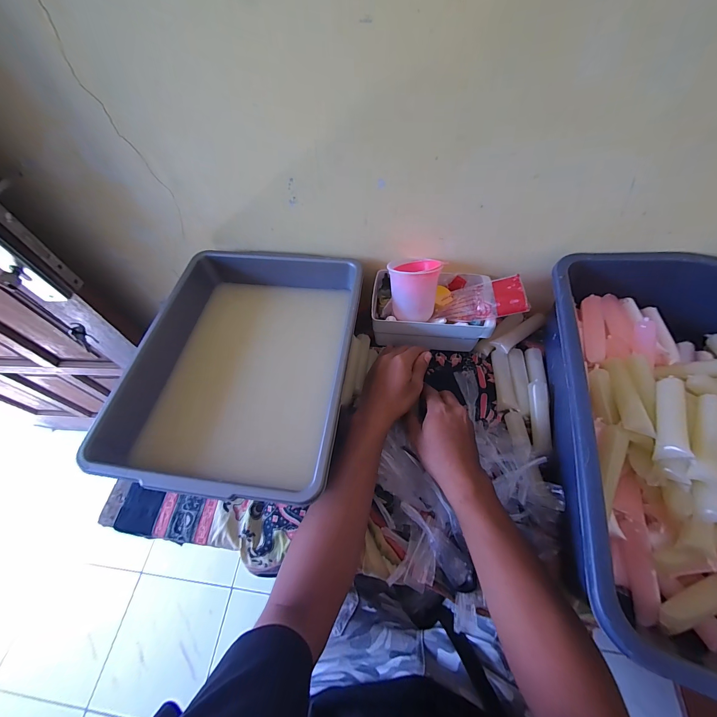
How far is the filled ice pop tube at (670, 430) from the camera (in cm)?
36.4
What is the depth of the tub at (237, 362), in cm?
49.6
